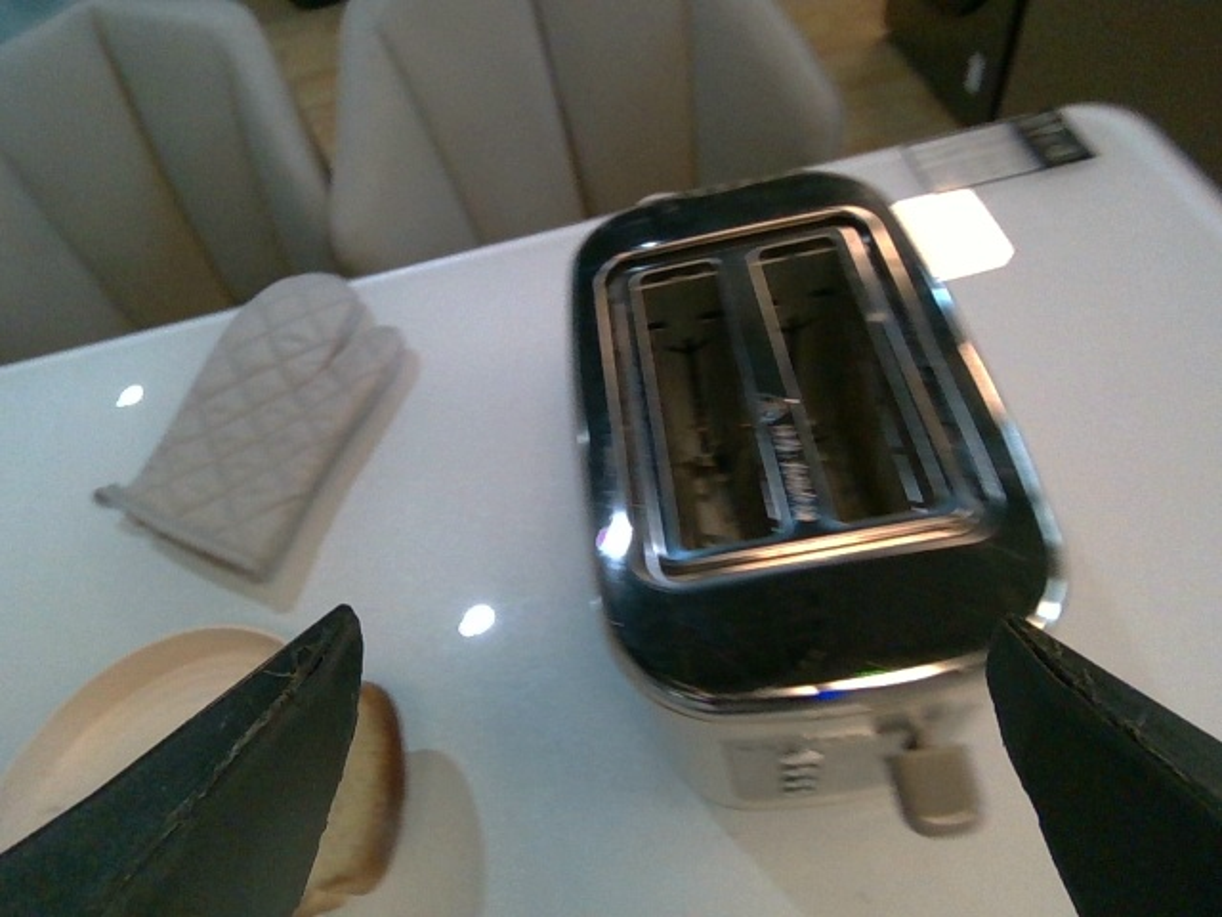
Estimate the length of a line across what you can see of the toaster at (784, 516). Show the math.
Real size ≈ 14.9 cm
Edges: (591, 549), (1034, 475)
Size in the image = √((1034 − 591)² + (549 − 475)²) = 449 px
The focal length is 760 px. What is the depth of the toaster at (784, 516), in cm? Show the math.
Distance from the camera = focal length × real size / size in the image = 760 × 14.9 / 449 = 25.2 cm
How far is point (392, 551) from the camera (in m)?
0.509
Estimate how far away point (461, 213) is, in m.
0.782
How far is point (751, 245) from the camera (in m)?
0.336
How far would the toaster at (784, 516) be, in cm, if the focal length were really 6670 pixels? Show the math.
Distance from the camera = focal length × real size / size in the image = 6670 × 14.9 / 449 = 221.3 cm
